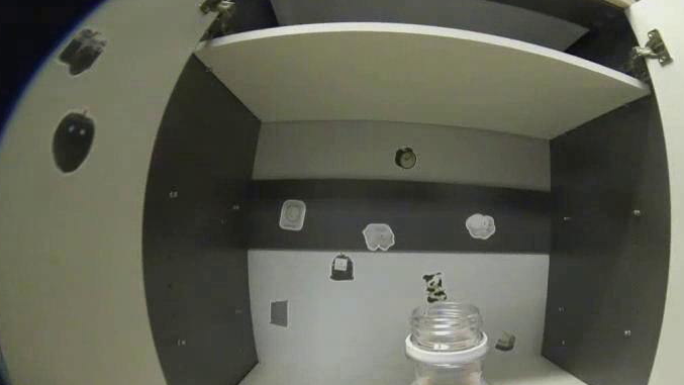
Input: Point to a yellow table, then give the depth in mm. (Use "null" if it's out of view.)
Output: null
Input: Give the pixel coordinates of a cabinet. (Use "null" if it's out of view.)
Output: column 413, row 86
Input: Please determine whether the point at column 268, row 92 is closer to the camera than the point at column 388, row 139.
Output: yes
